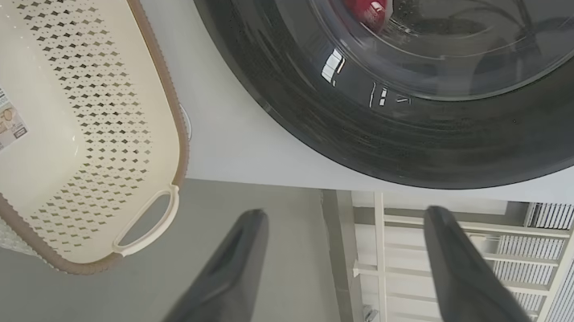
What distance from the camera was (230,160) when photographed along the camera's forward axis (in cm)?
59.1

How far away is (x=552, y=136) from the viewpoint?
1.203 ft

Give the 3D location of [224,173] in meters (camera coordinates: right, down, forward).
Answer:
(-0.090, 0.020, 0.609)

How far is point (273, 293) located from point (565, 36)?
1.106 m

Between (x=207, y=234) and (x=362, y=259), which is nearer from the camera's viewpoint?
(x=207, y=234)

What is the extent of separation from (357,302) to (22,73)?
196.6 centimetres

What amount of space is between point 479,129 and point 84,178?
496 mm

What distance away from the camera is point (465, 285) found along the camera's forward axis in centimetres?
7.2

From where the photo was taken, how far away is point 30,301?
0.514 m

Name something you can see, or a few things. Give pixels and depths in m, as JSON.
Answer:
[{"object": "door", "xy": [231, 35], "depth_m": 0.419}, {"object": "white frame rack", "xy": [382, 291], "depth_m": 2.058}]

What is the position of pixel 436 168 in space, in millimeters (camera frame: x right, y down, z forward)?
(170, 9, 424)

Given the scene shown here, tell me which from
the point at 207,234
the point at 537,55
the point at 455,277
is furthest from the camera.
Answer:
the point at 207,234

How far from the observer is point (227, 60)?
0.436m

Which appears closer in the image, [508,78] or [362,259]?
[508,78]

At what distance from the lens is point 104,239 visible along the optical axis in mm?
450

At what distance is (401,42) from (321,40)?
0.102 meters

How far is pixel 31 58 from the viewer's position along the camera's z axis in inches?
20.20

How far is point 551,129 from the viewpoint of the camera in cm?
36.6
